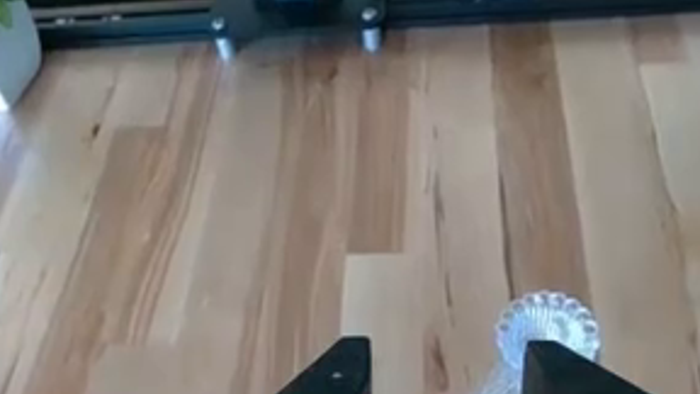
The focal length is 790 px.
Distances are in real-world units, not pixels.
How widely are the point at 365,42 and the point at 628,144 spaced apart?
7.84 inches

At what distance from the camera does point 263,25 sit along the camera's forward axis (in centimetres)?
57.8

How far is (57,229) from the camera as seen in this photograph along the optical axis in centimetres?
49.5

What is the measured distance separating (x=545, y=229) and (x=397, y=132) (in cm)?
12.2

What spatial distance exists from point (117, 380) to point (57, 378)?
0.112ft

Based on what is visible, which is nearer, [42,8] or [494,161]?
[494,161]

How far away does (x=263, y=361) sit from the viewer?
0.414m

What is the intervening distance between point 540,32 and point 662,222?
0.610 ft

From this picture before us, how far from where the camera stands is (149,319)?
1.445 feet

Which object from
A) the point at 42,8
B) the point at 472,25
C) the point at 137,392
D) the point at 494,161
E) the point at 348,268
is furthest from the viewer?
the point at 42,8

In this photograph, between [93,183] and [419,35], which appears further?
[419,35]

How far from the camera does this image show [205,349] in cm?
42.3

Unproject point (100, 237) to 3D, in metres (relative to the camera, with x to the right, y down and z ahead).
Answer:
(-0.153, 0.025, 0.487)

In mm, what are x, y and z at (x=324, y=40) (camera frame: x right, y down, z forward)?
(-19, -115, 591)

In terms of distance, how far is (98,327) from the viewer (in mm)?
442

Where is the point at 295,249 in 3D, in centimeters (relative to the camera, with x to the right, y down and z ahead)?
(-3.2, 3.1, 46.2)

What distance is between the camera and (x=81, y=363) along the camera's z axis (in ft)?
1.401

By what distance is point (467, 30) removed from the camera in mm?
579

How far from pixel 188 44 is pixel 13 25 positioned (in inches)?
4.76

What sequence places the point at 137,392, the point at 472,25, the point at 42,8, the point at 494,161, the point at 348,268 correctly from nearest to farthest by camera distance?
the point at 137,392
the point at 348,268
the point at 494,161
the point at 472,25
the point at 42,8

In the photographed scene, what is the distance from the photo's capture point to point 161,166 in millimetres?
521

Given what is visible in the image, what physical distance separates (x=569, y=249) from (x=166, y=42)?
346mm

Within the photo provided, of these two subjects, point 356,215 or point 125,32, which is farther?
point 125,32
